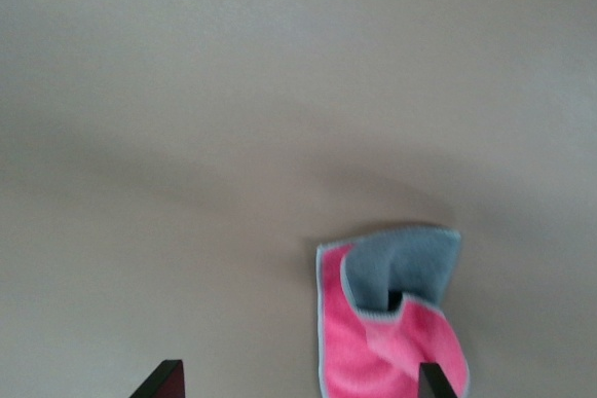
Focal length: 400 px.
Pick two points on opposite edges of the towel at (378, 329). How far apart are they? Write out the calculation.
Physical span ≈ 12.5 cm
Edge pixels: (318, 333), (450, 325)
Span in the image = √((450 − 318)² + (333 − 325)²) = 132 px
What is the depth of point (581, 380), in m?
0.40
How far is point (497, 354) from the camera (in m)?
0.39
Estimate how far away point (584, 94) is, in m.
0.30
